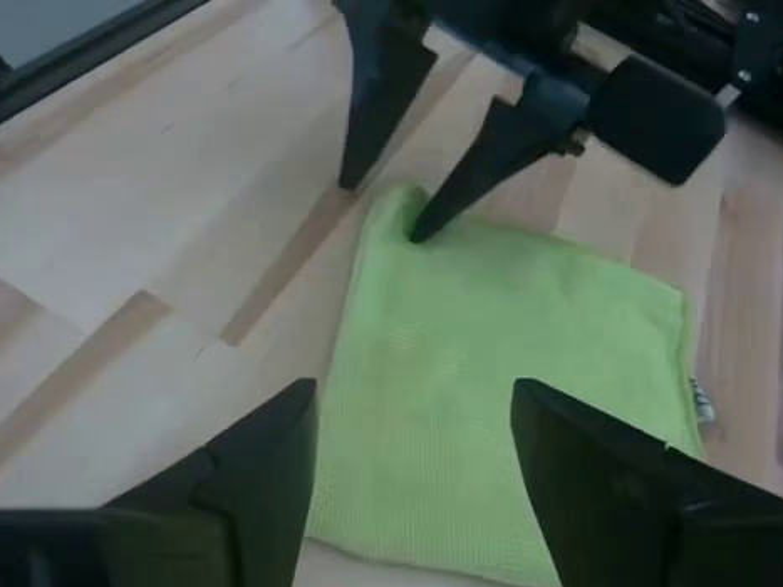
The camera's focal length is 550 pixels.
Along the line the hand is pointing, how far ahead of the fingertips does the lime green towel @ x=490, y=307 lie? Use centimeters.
13.3
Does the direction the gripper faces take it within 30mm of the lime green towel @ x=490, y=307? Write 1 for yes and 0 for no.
0
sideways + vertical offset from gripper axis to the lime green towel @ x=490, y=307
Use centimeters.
right: 4.5, then down: 3.1
